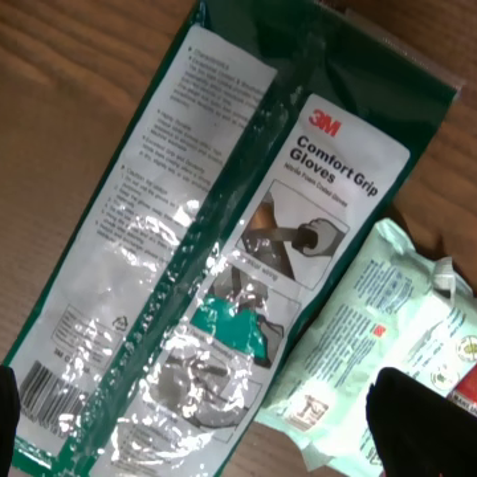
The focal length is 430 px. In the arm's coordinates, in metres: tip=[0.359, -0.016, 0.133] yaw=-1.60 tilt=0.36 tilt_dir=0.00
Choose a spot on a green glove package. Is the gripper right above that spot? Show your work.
Green glove package: at (290, 113)
Going straight down, the gripper lands at: (190, 280)
Gap right in the image ≈ 0.048 m
Gap up in the image ≈ 0.083 m
Image right, in the arm's axes = (cos(yaw), sin(yaw)) = (cos(-1.60), sin(-1.60)) = (-0.029, -1.000)
Image up, in the arm's axes = (-sin(yaw), cos(yaw)) = (1.000, -0.029)
Move = gap right × image right + gap up × image up = 0.048 × (-0.029, -1.000) + 0.083 × (1.000, -0.029) = (0.082, -0.050) m
Goal = tip + move = (0.359, -0.016) + (0.082, -0.050) = (0.441, -0.066) m
Distance to move = √(0.082² + (-0.050)²) = 0.096 m
Lined up (within 0.02 m)? 0.096 ≥ 0.02, so no
